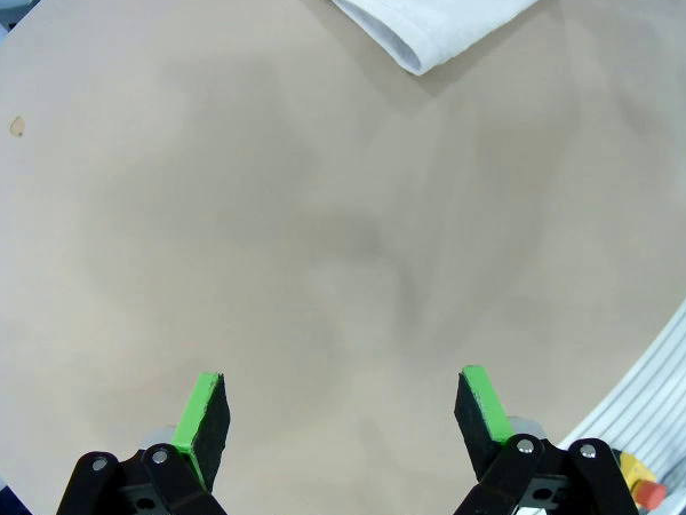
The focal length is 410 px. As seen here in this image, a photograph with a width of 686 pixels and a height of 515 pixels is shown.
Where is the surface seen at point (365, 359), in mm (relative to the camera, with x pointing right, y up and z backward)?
(15, -70, -279)

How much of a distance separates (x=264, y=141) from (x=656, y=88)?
36.5cm

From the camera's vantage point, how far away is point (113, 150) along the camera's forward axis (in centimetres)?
26.1

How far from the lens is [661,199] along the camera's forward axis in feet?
0.966

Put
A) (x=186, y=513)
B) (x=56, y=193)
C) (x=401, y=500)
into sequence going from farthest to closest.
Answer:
(x=401, y=500)
(x=56, y=193)
(x=186, y=513)

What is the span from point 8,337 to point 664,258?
22.65 inches

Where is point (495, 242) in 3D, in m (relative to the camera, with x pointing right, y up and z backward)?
(0.109, 0.011, -0.283)

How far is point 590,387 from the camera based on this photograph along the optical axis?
294 millimetres

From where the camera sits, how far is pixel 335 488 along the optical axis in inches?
11.04

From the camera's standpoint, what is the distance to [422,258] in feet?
0.916

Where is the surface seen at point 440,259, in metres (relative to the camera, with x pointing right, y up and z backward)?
(0.067, -0.001, -0.280)

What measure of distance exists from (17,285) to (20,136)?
12.1 cm

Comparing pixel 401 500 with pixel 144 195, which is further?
pixel 401 500

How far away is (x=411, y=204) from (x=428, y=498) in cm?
22.9

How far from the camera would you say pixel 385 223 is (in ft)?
0.906

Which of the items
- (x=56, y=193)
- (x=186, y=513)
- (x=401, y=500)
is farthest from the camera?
(x=401, y=500)

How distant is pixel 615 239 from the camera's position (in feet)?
0.955

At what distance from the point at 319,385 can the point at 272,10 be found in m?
0.272

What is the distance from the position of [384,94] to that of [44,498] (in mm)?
454

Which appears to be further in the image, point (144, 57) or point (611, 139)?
point (611, 139)

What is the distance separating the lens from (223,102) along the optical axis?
10.44 inches

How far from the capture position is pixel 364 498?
282mm

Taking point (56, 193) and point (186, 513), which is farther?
point (56, 193)
